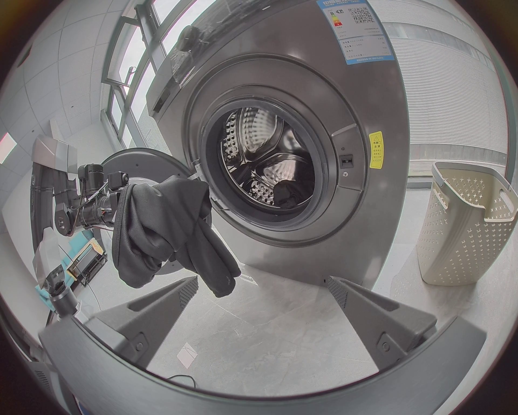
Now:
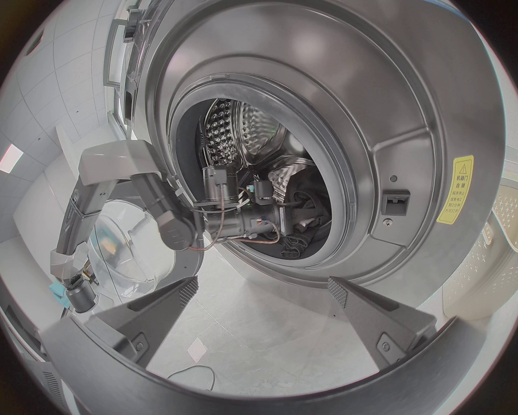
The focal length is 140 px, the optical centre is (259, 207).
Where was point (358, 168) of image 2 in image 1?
[326, 145]
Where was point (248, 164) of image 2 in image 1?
[246, 161]
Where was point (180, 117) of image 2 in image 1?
[220, 115]
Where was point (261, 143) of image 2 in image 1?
[259, 143]
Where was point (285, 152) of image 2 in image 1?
[279, 151]
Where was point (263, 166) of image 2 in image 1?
[260, 162]
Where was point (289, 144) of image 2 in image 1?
[282, 144]
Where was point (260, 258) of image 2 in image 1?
[262, 229]
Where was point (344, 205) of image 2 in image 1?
[321, 166]
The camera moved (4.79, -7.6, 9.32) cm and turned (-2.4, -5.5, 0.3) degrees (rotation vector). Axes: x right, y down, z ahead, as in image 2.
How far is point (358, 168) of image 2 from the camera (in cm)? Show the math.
Match in image 1: (326, 145)
Lens distortion: too large to triangulate
Depth by eye: about 8.9 cm
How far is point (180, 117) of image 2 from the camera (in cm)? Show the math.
Match in image 1: (220, 115)
Lens distortion: too large to triangulate
Depth by eye: about 15.1 cm
